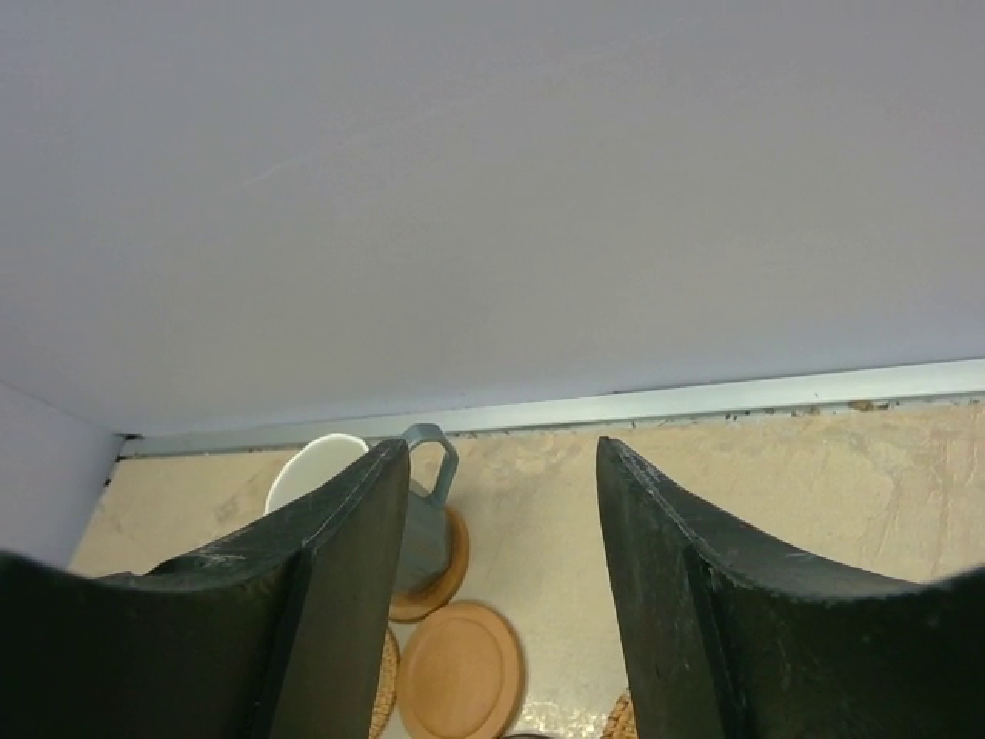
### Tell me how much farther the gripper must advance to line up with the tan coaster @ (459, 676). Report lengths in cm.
Roughly 1.7 cm

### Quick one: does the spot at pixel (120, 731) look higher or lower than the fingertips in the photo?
Lower

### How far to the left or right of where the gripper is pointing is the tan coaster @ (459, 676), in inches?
1.1 in left

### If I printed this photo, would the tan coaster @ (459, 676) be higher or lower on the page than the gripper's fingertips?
Lower

